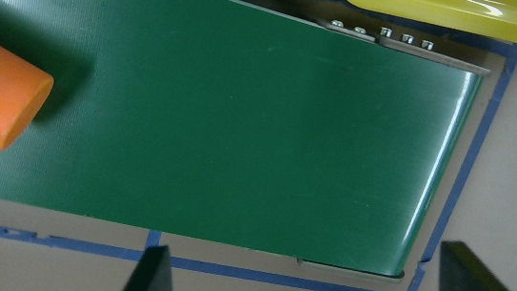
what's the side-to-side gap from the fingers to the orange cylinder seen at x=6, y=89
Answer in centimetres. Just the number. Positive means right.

-14.2

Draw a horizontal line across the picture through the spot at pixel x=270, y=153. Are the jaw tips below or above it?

below

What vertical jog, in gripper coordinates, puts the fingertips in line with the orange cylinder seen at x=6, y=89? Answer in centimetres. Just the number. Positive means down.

-5.3

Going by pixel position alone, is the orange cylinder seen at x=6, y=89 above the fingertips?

yes

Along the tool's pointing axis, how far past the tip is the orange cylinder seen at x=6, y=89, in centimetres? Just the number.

6.4

